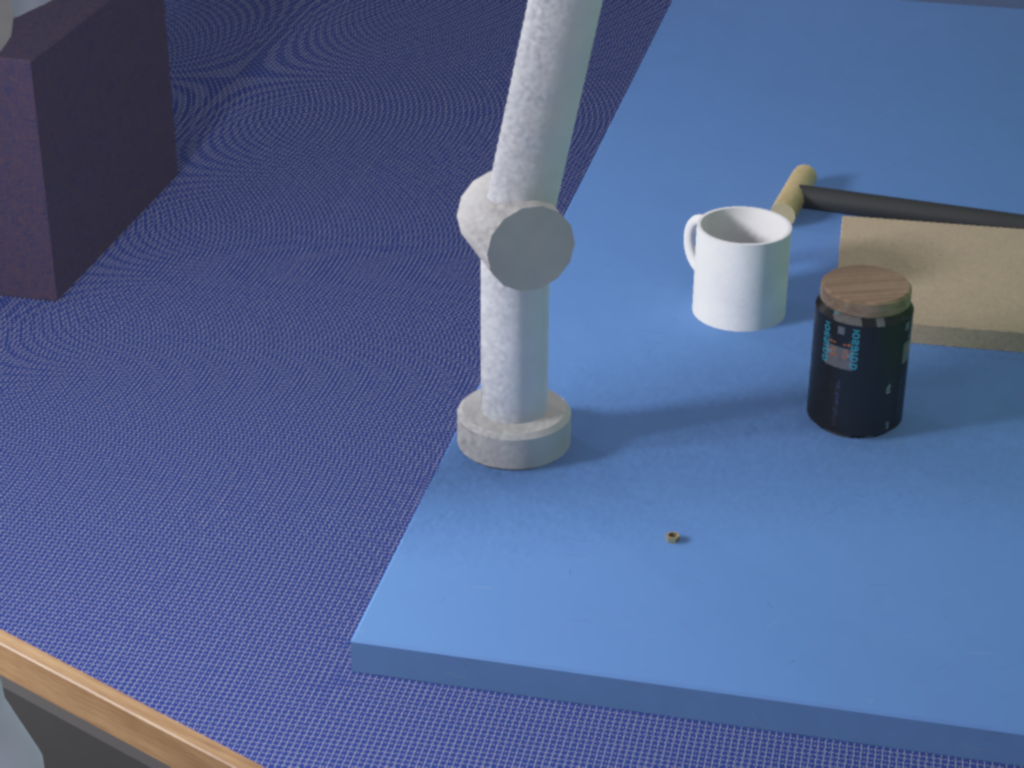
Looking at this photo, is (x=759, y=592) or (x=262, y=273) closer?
(x=759, y=592)

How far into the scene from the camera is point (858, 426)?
1705mm

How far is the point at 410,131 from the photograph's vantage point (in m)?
4.319

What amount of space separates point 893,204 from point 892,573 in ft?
2.147

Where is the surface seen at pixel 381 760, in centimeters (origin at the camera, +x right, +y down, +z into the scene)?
(-15.9, 46.0, 249.1)

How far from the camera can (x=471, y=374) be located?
3367 mm

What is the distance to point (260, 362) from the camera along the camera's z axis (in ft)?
11.156

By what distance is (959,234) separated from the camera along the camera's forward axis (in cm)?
203.4

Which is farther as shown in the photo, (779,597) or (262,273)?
(262,273)

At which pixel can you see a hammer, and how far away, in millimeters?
[880,205], 2099 millimeters

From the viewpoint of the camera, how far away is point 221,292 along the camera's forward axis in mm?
3633

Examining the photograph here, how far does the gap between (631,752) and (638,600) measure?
3.426 feet

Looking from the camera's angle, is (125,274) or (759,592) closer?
(759,592)

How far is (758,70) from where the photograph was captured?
98.89 inches

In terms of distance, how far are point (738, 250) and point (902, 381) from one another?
22.5 cm

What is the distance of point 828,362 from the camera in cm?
169.1

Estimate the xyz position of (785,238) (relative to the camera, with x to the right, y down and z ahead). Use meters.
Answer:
(0.250, -0.133, 1.865)

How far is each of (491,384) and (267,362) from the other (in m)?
1.788
